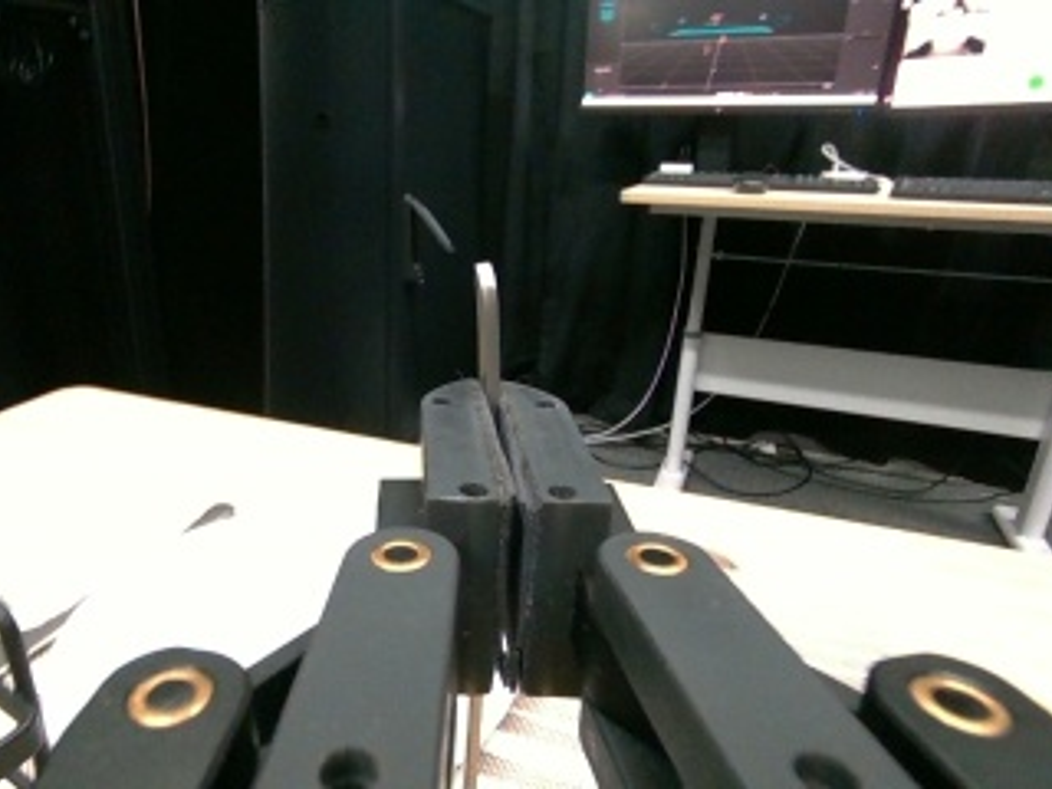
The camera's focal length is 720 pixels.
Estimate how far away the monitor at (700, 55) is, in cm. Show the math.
Physical size ~ 59.0 cm
Edge pixels: (586, 55), (885, 55)
Size in pixels = 885 - 586 = 299 px
Depth = focal length * physical size / size in pixels = 720 * 59.0 / 299 = 142.1 cm
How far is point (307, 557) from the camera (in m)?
0.382
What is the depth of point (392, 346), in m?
1.596
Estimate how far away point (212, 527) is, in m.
0.390
